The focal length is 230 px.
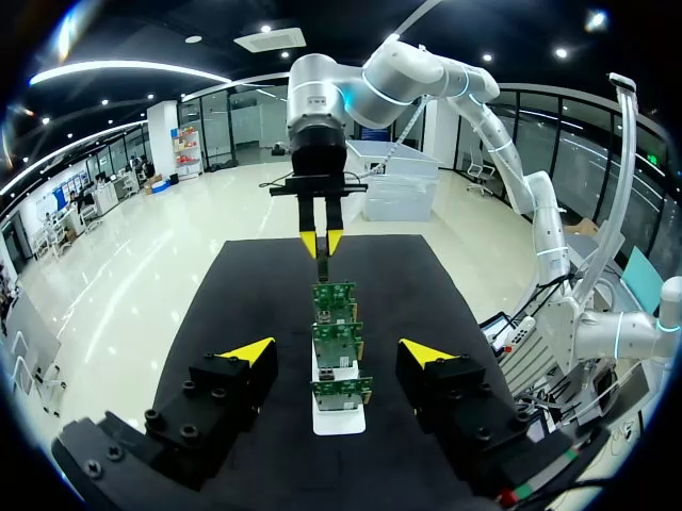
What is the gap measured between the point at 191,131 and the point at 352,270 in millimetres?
6168

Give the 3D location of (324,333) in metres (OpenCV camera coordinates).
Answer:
(-0.024, 0.096, 0.276)

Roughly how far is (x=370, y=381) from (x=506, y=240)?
3.10 meters

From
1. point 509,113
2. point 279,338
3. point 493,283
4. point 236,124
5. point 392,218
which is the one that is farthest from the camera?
point 236,124

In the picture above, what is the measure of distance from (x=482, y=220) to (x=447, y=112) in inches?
131.28

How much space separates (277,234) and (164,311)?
1392mm

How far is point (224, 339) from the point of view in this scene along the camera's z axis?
398mm

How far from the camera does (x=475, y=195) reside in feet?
12.78

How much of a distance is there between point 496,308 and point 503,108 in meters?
4.48

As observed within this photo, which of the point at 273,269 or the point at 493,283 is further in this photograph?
the point at 493,283

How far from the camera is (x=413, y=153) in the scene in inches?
97.87

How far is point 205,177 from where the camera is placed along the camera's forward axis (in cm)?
460.0

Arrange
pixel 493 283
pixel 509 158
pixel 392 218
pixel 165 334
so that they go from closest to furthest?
pixel 509 158, pixel 165 334, pixel 493 283, pixel 392 218

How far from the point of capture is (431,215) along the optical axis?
283.0cm

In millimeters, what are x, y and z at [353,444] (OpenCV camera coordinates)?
(15, 279, 252)

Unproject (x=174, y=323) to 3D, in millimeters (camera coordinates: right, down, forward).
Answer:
(-1267, 481, 1282)

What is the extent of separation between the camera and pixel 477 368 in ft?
0.23

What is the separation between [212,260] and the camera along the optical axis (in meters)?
1.92

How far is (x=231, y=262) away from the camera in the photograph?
616 mm

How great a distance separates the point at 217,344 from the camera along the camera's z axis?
0.39 meters

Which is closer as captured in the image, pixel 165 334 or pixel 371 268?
pixel 371 268

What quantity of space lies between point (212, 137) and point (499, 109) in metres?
6.92
